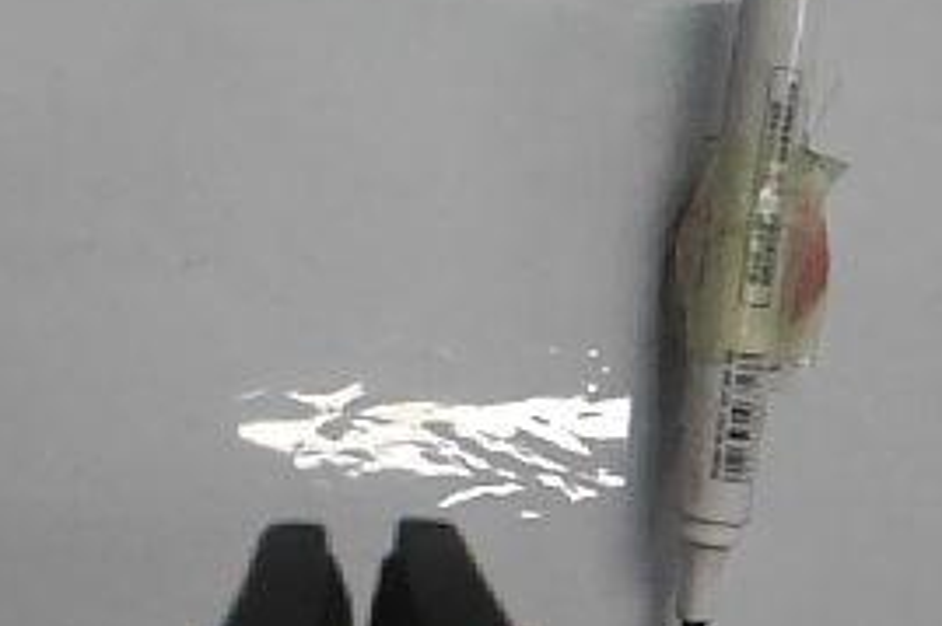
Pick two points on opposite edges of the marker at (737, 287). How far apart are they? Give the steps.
Physical span ≈ 2.7 cm
Edge pixels: (680, 287), (820, 289)
Span in pixels = √((820 - 680)² + (289 - 287)²) = 140 px
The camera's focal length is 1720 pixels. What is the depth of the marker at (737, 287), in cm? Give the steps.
Depth = focal length · physical span / span in pixels = 1720 · 2.7 / 140 = 33.2 cm
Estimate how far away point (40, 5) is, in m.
0.32
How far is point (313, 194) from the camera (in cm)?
32.8
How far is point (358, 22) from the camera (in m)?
0.33
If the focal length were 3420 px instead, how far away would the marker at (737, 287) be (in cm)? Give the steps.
Depth = focal length · physical span / span in pixels = 3420 · 2.7 / 140 = 66.0 cm
